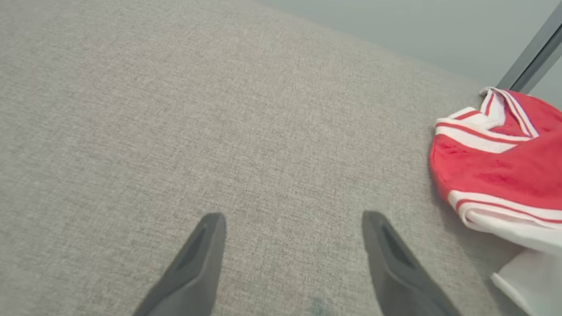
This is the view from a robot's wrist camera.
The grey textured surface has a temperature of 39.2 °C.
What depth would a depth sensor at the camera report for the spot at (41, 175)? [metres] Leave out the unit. 0.147
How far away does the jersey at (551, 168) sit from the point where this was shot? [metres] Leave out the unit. 0.194
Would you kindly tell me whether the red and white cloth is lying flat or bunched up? Loosely bunched up
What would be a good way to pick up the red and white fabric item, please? Gently pinch a raised fold of the fabric and lift it slowly so that it doesn't slip or snag.
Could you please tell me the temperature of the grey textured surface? 39.2 °C
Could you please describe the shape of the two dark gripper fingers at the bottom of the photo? They are long and taper towards narrow, blunt tips.
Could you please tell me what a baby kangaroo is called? A joey
